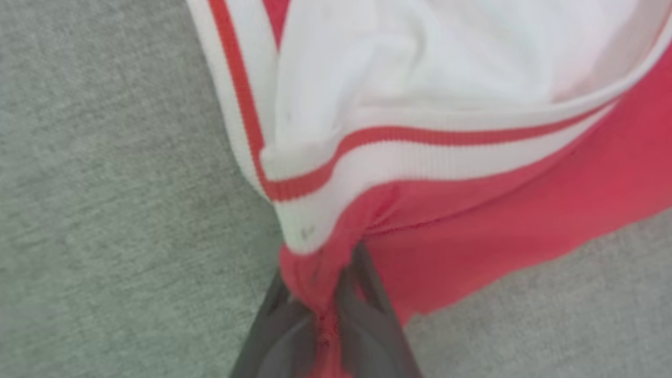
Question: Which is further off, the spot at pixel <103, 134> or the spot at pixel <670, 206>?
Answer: The spot at pixel <670, 206>.

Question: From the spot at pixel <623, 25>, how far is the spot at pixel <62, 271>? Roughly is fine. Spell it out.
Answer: Fifteen centimetres.

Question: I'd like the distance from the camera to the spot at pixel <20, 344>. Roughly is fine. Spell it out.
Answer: Ten centimetres.

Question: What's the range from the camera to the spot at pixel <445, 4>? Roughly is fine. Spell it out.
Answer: Ten centimetres.

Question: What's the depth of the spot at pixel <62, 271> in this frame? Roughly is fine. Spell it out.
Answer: Ten centimetres.

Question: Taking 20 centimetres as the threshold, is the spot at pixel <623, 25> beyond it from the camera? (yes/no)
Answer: No.

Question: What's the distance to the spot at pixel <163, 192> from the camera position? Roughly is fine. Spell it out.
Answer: Ten centimetres.

